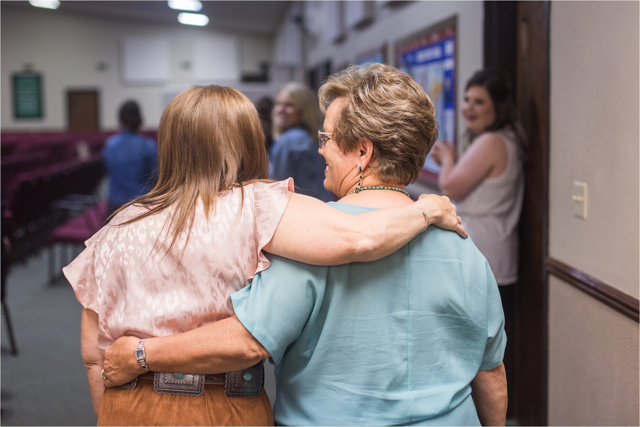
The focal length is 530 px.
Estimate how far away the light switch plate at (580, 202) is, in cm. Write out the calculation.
Edges: (579, 181), (579, 218)
Real size ≈ 12.5 cm
Apparent size = 218 − 181 = 37 px
Distance from the camera = focal length × real size / apparent size = 530 × 12.5 / 37 = 179.1 cm
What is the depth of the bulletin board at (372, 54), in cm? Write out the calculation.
Edges: (355, 58), (386, 55)
Real size ≈ 28.9 cm
Apparent size = √((386 − 355)² + (58 − 55)²) = 31 px
Distance from the camera = focal length × real size / apparent size = 530 × 28.9 / 31 = 494.1 cm
